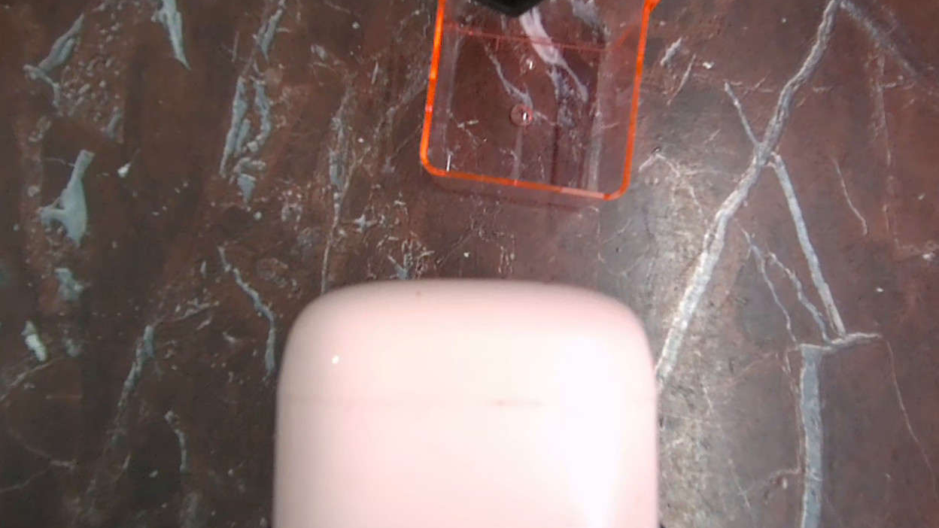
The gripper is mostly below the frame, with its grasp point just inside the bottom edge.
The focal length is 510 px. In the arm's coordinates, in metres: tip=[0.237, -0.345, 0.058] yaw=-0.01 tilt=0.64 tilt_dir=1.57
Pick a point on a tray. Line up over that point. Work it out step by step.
Tray: at (433, 92)
Spot straight below the gripper: (463, 513)
Error right in the picture ≈ -0.009 m
Error up in the picture ≈ 0.096 m
Picture right, in the arm's axes = (cos(yaw), sin(yaw)) = (cos(-0.01), sin(-0.01)) = (1.000, -0.010)
Picture up, in the arm's axes = (-sin(yaw), cos(yaw)) = (0.010, 1.000)
Move = error right * picture right + error up * picture up = -0.009 * (1.000, -0.010) + 0.096 * (0.010, 1.000) = (-0.008, 0.096) m
Goal = tip + move = (0.237, -0.345) + (-0.008, 0.096) = (0.229, -0.249) m
Length of the move = sqrt((-0.008)^2 + 0.096^2) = 0.096 m
Already lined up (within 0.02 m)? 0.096 >= 0.02, so no
